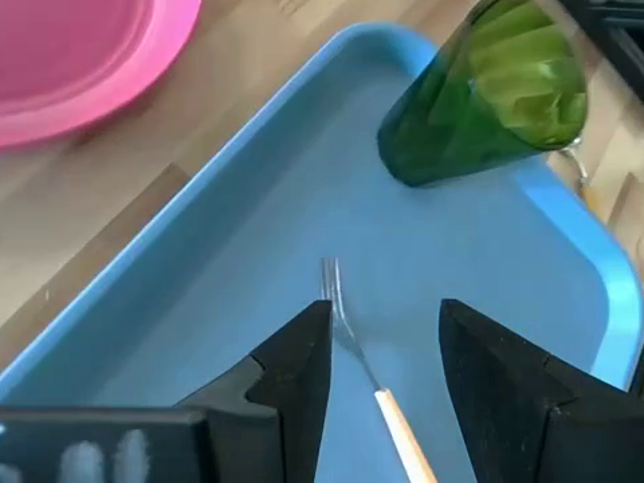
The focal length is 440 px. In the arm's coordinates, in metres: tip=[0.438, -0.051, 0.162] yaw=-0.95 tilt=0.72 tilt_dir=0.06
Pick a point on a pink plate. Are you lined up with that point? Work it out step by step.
Pink plate: at (34, 65)
Going straight down, the gripper lands at: (250, 340)
Offset right in the picture ~ -0.127 m
Offset up in the picture ~ 0.141 m
Picture right, in the arm's axes = (cos(yaw), sin(yaw)) = (cos(-0.95), sin(-0.95)) = (0.582, -0.813)
Picture up, in the arm's axes = (-sin(yaw), cos(yaw)) = (0.813, 0.582)
Move = offset right * picture right + offset up * picture up = -0.127 * (0.582, -0.813) + 0.141 * (0.813, 0.582) = (0.041, 0.185) m
New position = tip + move = (0.438, -0.051) + (0.041, 0.185) = (0.479, 0.134) m
Distance to move = sqrt(0.041**2 + 0.185**2) = 0.189 m
Lined up (within 0.02 m)? 0.189 >= 0.02, so no
